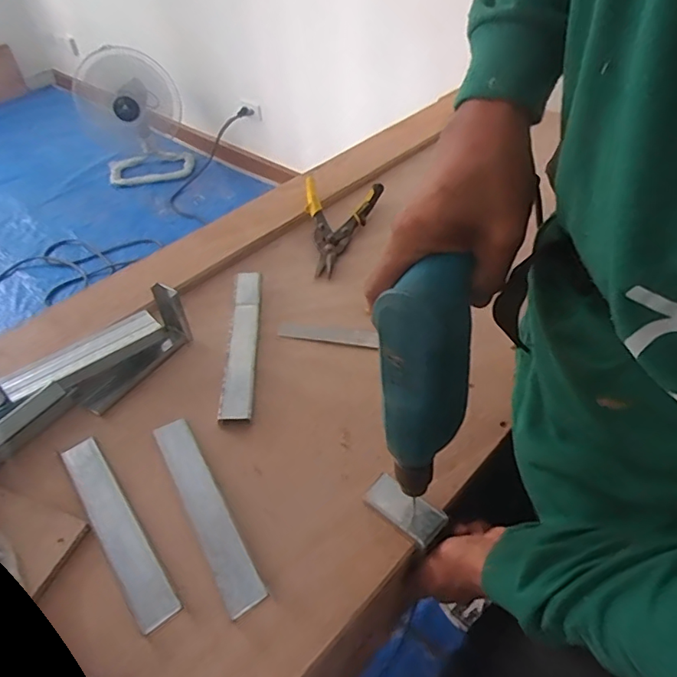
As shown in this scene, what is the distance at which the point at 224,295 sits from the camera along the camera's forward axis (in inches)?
30.15

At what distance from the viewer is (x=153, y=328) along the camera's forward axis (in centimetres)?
64.3

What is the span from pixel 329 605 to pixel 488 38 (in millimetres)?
447

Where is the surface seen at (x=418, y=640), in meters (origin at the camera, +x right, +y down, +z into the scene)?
(0.157, 0.593, 1.011)

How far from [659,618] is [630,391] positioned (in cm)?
12.3

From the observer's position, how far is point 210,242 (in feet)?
2.658

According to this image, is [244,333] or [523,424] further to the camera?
[244,333]

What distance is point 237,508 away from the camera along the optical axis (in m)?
0.516

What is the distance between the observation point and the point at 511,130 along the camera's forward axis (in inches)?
12.52

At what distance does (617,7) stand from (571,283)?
0.150m

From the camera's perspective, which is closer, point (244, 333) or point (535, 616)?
point (535, 616)

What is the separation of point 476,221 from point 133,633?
42.4 centimetres

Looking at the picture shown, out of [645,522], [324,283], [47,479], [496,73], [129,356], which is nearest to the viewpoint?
[496,73]

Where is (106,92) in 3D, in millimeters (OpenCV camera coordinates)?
(-989, -1051, 2200)

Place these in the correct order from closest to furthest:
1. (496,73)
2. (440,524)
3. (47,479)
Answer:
1. (496,73)
2. (440,524)
3. (47,479)

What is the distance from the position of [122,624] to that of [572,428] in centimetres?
40.6

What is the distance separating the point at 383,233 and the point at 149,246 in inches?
56.93

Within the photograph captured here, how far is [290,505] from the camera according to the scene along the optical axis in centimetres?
52.0

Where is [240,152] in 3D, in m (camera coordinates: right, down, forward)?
(-0.426, -0.811, 2.250)

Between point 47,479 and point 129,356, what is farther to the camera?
point 129,356

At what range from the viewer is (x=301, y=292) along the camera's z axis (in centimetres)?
74.5

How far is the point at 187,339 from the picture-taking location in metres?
0.675

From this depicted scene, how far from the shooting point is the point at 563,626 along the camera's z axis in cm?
34.8
